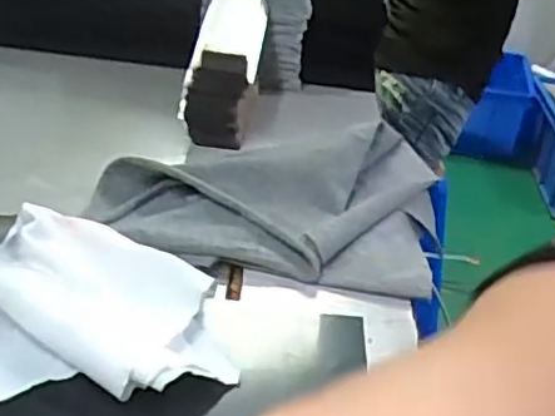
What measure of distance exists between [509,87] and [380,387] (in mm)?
2780

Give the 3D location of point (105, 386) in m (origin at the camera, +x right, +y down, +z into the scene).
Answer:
(-0.064, 0.067, 0.280)

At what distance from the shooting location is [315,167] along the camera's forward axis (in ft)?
1.339

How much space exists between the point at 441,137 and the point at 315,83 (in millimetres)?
770

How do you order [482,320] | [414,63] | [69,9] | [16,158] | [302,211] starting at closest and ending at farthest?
[482,320] → [302,211] → [16,158] → [69,9] → [414,63]

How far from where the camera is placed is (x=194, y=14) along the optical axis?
545 mm

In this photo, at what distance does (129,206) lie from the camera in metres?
0.397

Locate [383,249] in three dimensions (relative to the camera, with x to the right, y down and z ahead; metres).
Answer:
(0.054, 0.021, 0.378)

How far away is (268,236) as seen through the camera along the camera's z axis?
373 millimetres

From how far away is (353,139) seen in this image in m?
0.431

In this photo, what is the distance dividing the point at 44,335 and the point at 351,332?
0.127m

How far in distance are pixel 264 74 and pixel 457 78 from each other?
35.37 inches

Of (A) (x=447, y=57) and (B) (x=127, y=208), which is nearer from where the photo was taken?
(B) (x=127, y=208)

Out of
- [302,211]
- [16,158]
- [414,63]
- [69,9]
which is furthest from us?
[414,63]

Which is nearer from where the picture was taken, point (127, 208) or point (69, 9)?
point (127, 208)

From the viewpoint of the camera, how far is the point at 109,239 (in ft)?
1.083

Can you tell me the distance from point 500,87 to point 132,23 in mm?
2403

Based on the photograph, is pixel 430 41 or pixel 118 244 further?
pixel 430 41

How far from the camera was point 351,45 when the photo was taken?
54.6 cm

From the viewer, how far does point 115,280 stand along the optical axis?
31.3 centimetres

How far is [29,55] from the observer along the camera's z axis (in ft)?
1.887

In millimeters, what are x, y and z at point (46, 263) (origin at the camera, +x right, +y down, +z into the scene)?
(-97, 23, 316)

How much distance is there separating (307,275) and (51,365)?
4.88 inches
